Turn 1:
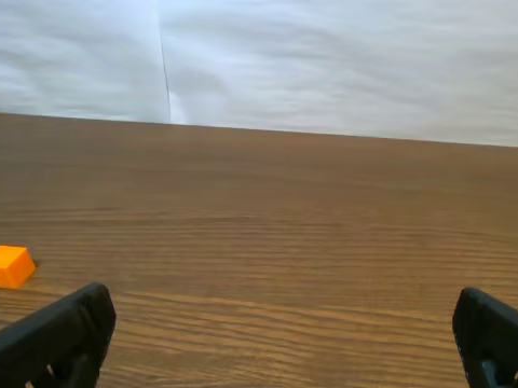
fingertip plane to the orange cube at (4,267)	0.161 m
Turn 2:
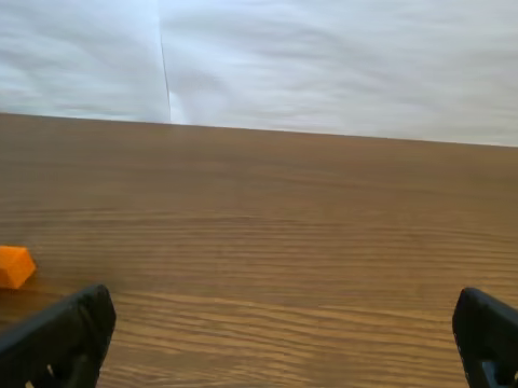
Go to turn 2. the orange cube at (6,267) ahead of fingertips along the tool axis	0.162 m
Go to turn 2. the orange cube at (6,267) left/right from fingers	0.243 m left
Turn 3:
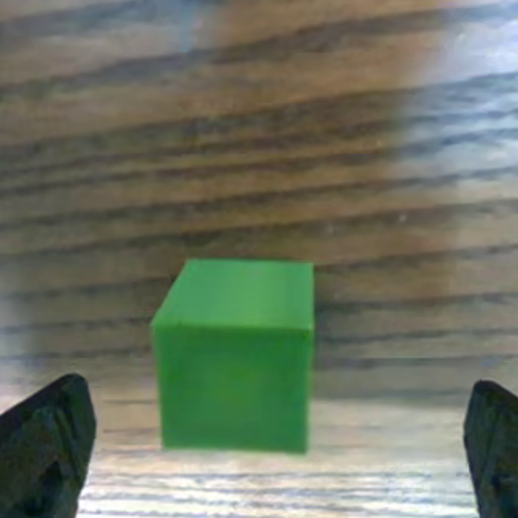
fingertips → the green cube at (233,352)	0.022 m
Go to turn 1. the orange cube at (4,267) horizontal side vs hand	left
